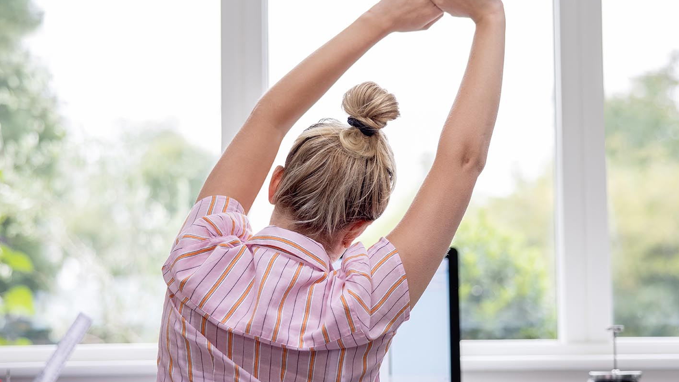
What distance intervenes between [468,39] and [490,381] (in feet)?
3.01

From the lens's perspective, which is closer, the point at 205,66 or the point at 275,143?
the point at 275,143

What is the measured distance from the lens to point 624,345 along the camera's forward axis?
2000mm

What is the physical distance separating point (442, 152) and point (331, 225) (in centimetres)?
16

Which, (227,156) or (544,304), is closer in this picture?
(227,156)

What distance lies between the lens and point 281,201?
96cm

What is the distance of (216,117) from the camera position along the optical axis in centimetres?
217

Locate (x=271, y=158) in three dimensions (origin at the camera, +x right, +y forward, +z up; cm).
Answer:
(-9, 110, 5)

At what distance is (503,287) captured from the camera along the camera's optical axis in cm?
206

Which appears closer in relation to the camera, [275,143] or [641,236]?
[275,143]

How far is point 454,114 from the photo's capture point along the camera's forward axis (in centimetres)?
93

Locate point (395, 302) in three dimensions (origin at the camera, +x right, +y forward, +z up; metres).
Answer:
(0.06, 0.84, -0.12)

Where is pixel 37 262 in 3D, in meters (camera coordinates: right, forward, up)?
(-0.83, 2.16, -0.20)

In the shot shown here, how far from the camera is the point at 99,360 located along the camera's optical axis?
2.06m

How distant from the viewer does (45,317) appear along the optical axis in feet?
7.03

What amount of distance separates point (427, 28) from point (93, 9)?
1371 millimetres

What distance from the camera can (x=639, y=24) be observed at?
2.13 meters

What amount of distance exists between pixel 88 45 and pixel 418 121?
95 centimetres

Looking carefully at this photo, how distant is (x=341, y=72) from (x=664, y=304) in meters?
1.37

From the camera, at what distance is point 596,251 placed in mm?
2026

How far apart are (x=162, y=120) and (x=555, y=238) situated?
1118 mm
